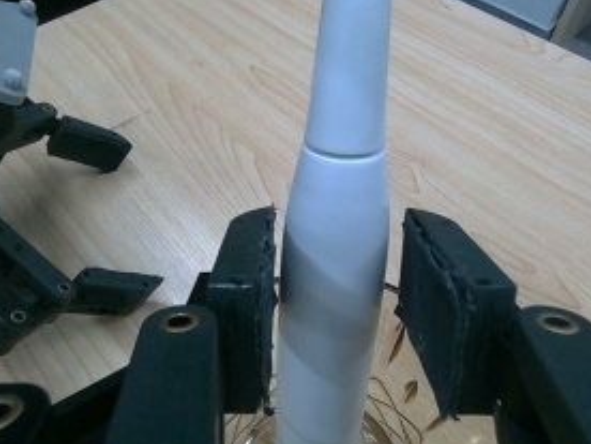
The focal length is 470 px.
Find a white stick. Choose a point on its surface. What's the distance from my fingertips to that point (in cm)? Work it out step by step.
Where the fingertips would meet: at (335, 243), depth ≈ 11.2 cm
White stick: at (335, 232), depth ≈ 8.6 cm
Ahead = object depth − fingertip depth = 8.6 − 11.2 = -2.6 cm
Right of the fingertips ≈ -0.2 cm
Down from the fingertips ≈ -0.3 cm
Total distance = √(ahead² + right² + down²) = √((-2.6)² + (-0.2)² + (-0.3)²) = 2.6 cm
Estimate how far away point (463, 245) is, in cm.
8.4
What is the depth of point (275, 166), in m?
0.28
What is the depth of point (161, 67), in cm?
33.9
